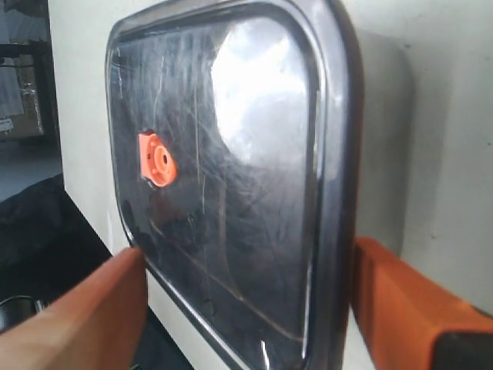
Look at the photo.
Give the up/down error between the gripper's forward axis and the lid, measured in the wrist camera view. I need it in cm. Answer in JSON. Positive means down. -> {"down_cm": -4.4}
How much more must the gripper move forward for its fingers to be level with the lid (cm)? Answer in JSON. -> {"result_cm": 4.1}
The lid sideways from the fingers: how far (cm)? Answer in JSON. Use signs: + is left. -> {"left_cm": 0.5}
